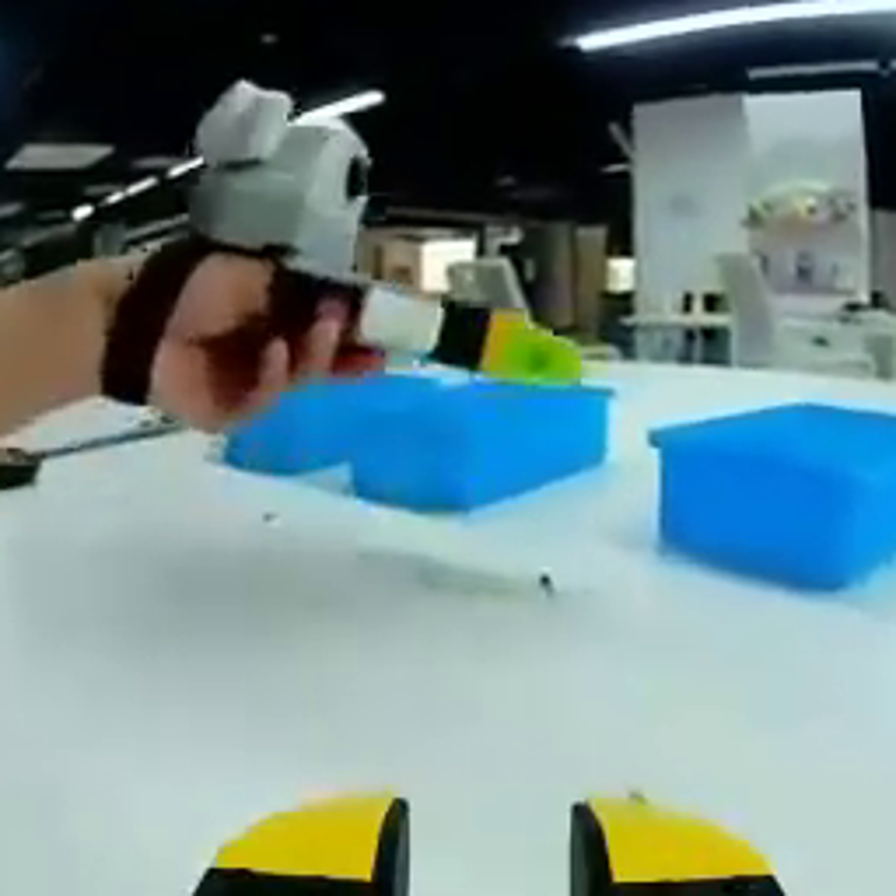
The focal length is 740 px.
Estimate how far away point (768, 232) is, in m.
3.854
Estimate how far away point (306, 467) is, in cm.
53.7
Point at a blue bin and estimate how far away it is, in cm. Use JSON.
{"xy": [474, 446], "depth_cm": 42.7}
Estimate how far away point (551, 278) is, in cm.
502.1
